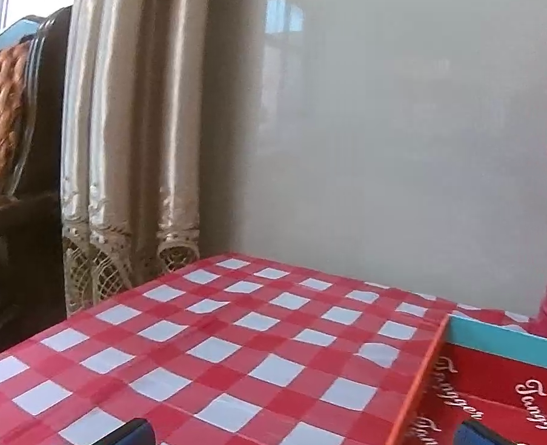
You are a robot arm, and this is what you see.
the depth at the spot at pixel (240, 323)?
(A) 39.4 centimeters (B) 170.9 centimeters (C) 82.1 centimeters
A
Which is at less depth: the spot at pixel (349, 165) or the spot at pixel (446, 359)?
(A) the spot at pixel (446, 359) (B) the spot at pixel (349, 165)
A
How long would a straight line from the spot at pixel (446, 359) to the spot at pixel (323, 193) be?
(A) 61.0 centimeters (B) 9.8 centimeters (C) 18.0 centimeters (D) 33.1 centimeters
D
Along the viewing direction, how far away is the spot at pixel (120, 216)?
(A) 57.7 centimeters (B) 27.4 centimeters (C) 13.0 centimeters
A
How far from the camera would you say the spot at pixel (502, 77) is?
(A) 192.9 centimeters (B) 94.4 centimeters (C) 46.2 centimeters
C
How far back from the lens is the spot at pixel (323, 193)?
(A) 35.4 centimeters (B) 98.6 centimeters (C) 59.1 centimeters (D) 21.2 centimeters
C
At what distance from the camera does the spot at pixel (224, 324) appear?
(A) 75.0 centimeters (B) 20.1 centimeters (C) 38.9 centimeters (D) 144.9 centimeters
C
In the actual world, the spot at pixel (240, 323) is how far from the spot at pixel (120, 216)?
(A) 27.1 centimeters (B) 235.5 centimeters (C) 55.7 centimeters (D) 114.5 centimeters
A
